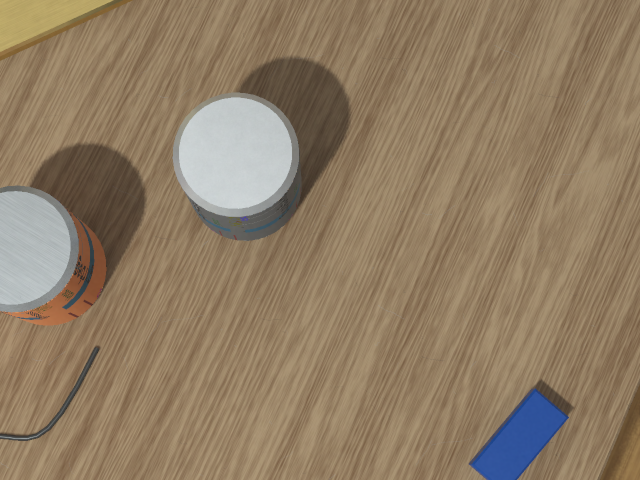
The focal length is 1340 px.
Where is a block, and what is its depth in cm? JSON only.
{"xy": [519, 438], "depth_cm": 84.7}
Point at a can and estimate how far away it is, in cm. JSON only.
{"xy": [239, 165], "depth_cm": 77.9}
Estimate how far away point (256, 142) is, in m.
0.781
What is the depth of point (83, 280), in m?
0.809
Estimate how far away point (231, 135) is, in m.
0.782
